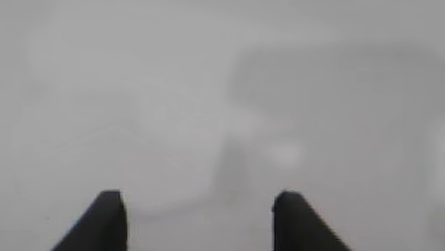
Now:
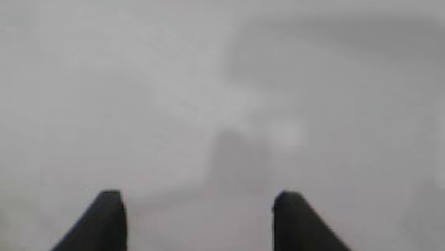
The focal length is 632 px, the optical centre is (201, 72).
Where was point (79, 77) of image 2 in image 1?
[82, 99]
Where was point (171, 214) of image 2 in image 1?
[173, 231]
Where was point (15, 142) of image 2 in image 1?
[20, 164]
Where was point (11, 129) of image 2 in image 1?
[17, 151]
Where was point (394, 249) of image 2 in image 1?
out of view
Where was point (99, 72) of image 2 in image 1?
[101, 94]
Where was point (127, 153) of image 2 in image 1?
[130, 172]
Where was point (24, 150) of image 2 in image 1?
[29, 171]
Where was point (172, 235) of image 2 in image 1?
out of view
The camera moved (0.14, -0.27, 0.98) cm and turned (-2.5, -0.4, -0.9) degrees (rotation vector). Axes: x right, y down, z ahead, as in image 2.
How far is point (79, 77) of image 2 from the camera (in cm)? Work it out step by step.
Same point in image 1: (82, 99)
Lens distortion: small
Corrected for the turn = (82, 99) rotated by (2.5, 0.4, 0.9) degrees = (86, 70)
Parallax in x = 86 - 79 = 7 px, too small to triangulate
Depth by eye ≈ 24.8 cm
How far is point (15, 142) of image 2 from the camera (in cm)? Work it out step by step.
Same point in image 1: (20, 164)
Lens distortion: small
Corrected for the turn = (20, 164) rotated by (2.5, 0.4, 0.9) degrees = (25, 133)
Parallax in x = 25 - 15 = 10 px
Pixels from centre = 25 - 201 = -176 px
Depth = (focal length × move right - pixels from centre × move ahead) / parallax = (632 × 0.14 - (-176) × 0.98) / 10 = (88.48 - (-172.48)) / 10 = 260.96 / 10 = 26.1 cm
